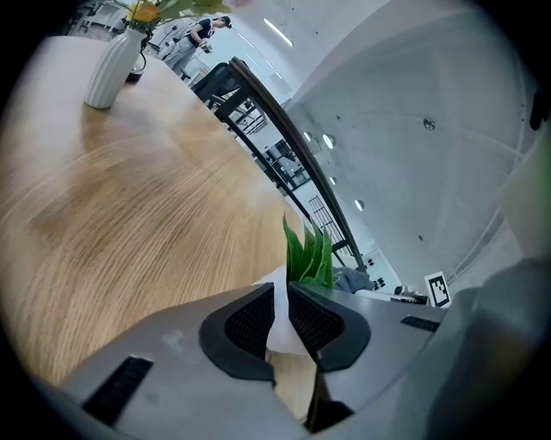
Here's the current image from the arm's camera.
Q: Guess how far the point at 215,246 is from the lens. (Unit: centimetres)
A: approximately 17.9 cm
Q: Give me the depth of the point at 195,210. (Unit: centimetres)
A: approximately 17.9 cm
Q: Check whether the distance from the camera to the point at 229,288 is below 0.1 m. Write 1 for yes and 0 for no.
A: 0
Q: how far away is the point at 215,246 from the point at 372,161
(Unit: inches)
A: approximately 204.1 in
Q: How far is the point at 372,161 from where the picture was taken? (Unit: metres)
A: approximately 3.627 m
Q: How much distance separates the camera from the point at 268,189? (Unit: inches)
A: approximately 21.5 in
